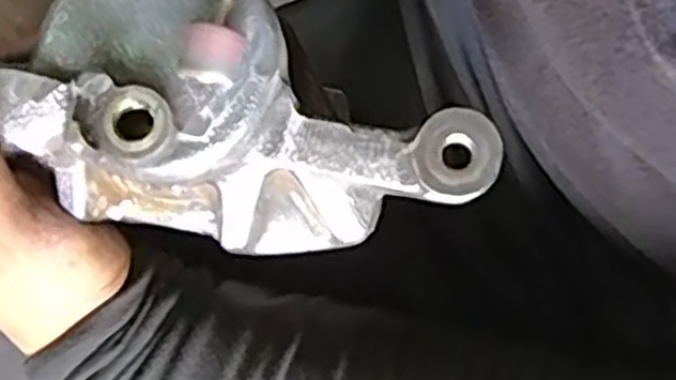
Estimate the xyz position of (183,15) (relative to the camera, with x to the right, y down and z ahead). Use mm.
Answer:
(-40, -45, 215)

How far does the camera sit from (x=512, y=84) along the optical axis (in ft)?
0.851

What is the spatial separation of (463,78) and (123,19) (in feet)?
0.476

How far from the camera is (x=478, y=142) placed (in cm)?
22.1

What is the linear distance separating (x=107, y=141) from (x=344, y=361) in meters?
0.102

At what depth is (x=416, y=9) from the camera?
0.341 metres

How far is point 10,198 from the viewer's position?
0.233 metres

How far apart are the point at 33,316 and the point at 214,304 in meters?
0.055

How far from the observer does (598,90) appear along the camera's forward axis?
0.189m

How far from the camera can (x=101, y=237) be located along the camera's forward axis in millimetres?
251

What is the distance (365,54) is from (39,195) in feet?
0.519

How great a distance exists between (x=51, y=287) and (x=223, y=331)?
0.176ft

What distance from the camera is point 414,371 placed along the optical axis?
0.258 m

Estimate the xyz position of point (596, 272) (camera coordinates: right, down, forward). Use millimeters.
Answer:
(88, 28, 298)

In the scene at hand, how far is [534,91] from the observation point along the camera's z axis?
9.87 inches

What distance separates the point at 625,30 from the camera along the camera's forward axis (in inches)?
6.60

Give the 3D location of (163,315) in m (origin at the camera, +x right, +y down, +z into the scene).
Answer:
(-0.055, 0.039, 0.264)
